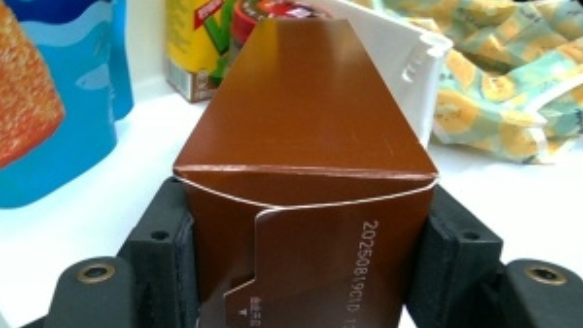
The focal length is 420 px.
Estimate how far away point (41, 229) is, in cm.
20.2
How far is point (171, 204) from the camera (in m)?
0.087
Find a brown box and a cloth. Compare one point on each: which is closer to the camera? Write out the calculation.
Brown box: pixel (306, 169), depth ~ 8.0 cm
Cloth: pixel (525, 98), depth ~ 30.0 cm
Compare the depths: 8.0 < 30.0
Closer: brown box
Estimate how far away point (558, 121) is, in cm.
31.6
